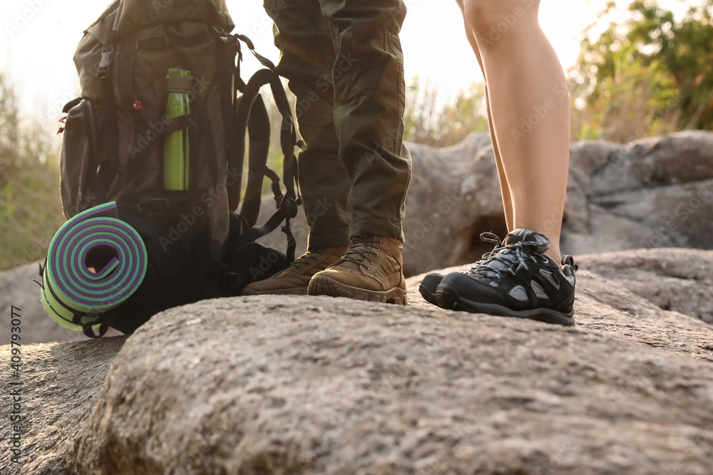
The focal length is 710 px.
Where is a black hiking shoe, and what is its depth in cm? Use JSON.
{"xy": [515, 282], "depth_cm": 114.1}
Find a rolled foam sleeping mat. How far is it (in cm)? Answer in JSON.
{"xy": [91, 265], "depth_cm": 139.2}
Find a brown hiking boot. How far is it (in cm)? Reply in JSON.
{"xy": [296, 273], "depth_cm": 146.0}
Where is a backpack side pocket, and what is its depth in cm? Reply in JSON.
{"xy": [81, 156], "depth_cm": 150.3}
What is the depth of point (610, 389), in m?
0.848
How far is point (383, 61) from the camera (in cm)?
131.0
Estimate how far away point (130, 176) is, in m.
1.470
